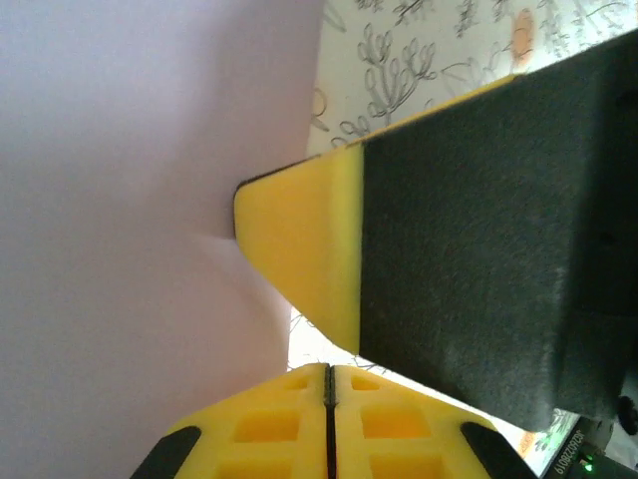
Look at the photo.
So is the spot at <291, 427> further from the camera than 10 centimetres, would you say? True or false?
Answer: false
Could you estimate how far the spot at <261, 48> is from the camera?
Answer: ~8.9 centimetres
Depth to the spot at <75, 296>, please.
Answer: ~7.3 centimetres
